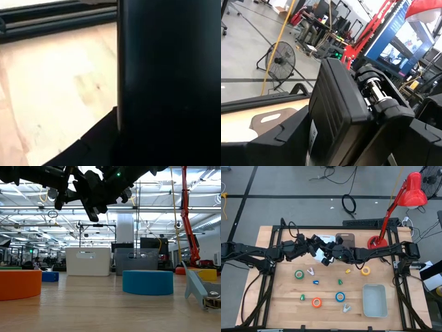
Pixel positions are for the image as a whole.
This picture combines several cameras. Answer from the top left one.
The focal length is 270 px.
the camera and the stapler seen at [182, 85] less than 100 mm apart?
yes
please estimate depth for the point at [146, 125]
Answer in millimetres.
~72 mm
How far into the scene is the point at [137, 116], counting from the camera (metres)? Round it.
~0.07 m
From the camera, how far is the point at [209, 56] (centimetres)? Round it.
~7 cm
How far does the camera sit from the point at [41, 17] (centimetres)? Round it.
~50 cm
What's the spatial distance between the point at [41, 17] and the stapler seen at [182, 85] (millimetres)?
~476 mm
